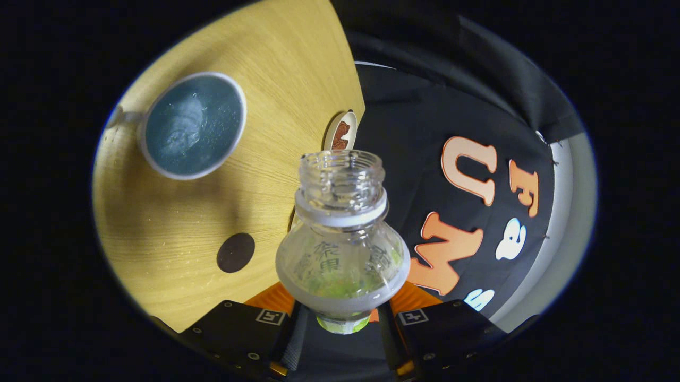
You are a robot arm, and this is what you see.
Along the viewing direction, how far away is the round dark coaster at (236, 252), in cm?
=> Approx. 24.4 centimeters
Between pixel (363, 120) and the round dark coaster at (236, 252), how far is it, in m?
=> Approx. 0.739 meters
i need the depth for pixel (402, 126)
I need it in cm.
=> Approx. 66.8 centimeters
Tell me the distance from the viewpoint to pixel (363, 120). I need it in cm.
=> Approx. 70.8 centimeters
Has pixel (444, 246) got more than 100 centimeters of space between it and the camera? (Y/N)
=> N
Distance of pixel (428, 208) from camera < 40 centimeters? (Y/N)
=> N
